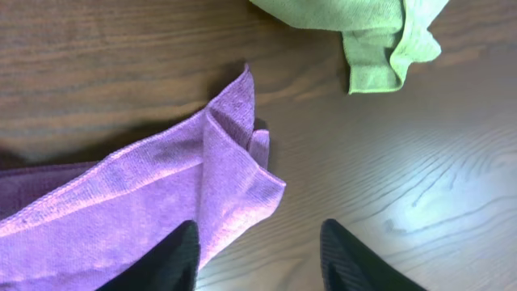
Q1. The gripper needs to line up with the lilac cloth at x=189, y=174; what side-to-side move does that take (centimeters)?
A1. 6.2 centimeters left

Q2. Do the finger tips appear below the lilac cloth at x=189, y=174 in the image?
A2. yes

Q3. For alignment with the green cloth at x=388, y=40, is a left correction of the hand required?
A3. no

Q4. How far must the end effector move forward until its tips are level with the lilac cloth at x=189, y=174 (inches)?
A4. 5.4 inches

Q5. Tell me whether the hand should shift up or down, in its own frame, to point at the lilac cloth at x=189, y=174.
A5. down

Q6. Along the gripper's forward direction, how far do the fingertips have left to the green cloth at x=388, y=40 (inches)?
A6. 9.7 inches

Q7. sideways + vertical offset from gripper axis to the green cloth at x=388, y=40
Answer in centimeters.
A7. 14.9 centimeters right, 5.5 centimeters up

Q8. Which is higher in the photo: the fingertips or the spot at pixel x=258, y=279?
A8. the fingertips

